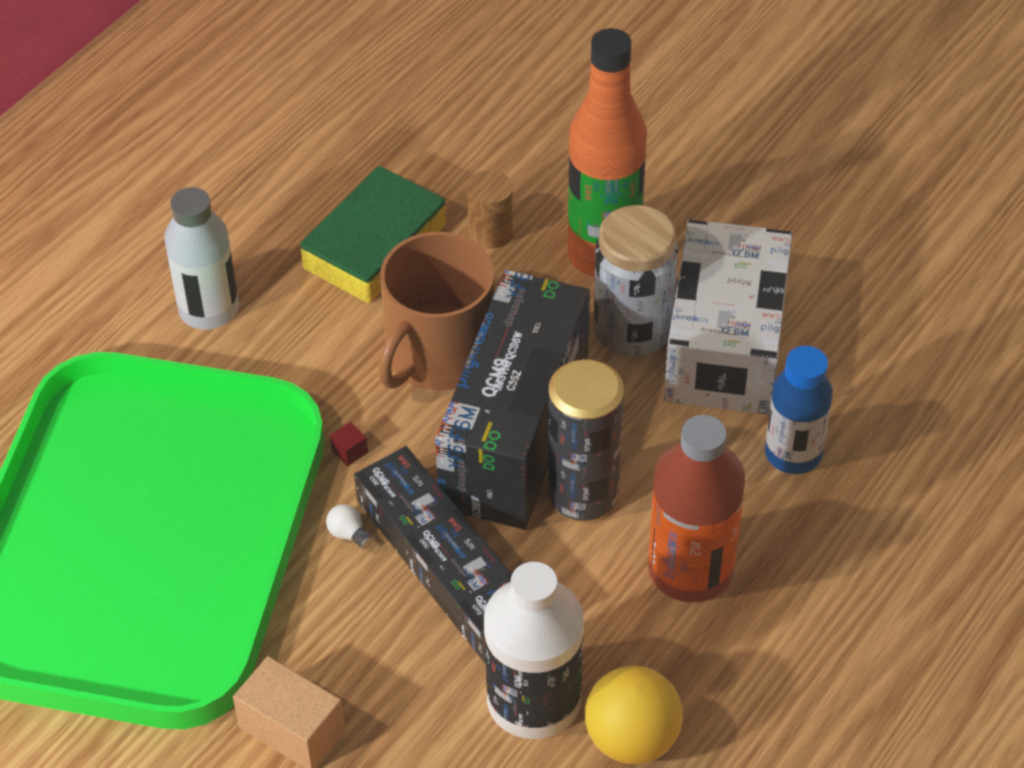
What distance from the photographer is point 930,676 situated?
5.231ft

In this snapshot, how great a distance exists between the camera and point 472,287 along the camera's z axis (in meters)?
1.78

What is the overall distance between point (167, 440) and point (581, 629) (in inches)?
15.88

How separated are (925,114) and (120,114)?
697 millimetres

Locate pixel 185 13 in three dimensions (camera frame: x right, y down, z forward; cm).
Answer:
(-29.5, -33.4, 203.2)

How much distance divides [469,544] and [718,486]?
19.6 centimetres

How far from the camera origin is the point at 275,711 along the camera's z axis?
1531 millimetres

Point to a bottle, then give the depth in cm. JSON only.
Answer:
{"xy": [200, 261], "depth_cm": 173.7}

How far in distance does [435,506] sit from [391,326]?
161 mm

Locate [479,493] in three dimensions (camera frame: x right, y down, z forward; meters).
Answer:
(-0.024, 0.081, 1.656)

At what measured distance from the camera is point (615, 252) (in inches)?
66.62

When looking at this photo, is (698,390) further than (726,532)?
Yes

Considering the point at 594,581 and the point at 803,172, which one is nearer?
the point at 594,581

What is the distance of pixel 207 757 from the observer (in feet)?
5.12

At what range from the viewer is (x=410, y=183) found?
1855mm

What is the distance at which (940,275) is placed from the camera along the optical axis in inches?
72.01

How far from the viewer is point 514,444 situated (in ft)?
5.30

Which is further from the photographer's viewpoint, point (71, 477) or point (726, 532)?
point (71, 477)
